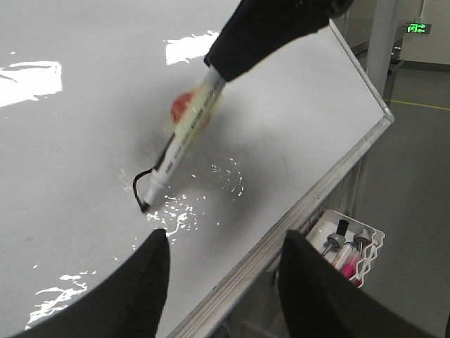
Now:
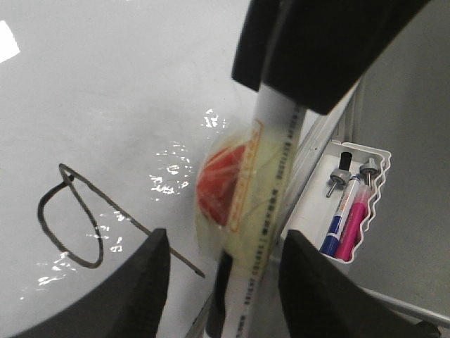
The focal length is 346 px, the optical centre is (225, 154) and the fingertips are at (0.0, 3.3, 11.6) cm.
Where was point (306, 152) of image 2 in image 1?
[310, 199]
